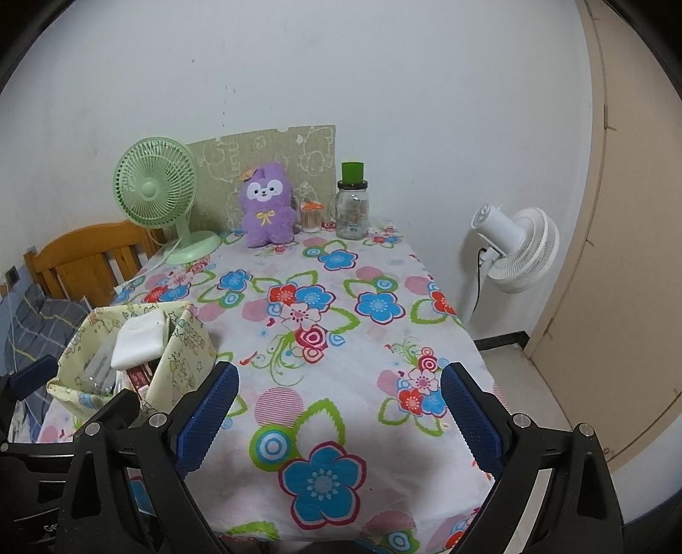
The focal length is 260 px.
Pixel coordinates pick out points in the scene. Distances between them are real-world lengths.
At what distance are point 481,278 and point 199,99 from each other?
0.983 metres

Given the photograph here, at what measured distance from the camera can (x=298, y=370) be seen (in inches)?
12.68

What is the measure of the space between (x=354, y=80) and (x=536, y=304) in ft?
4.143

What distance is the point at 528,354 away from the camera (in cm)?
114.7

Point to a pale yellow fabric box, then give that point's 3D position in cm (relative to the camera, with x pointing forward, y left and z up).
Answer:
(188, 354), at (25.1, 16.7, -6.9)

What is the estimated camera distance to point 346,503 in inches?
7.29

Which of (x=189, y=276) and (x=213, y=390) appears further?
(x=189, y=276)

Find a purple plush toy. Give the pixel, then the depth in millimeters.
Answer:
(267, 211), 591 millimeters

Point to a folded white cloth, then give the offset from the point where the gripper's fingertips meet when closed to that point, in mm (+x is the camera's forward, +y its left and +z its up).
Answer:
(141,341), offset (88, 210, -16)

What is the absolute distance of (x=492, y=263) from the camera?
2.313ft

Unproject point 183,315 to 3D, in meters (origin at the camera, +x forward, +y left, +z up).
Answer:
(0.261, 0.176, -0.027)

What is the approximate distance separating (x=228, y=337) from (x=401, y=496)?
0.316 meters

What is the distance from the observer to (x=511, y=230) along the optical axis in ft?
2.023

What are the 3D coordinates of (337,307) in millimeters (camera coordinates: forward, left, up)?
(423, 2, -25)

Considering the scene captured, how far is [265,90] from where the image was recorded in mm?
516

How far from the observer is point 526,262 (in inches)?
22.82

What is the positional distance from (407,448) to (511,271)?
0.623 m

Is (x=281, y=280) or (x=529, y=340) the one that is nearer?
(x=281, y=280)

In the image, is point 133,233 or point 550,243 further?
point 133,233

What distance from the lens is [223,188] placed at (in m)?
0.657
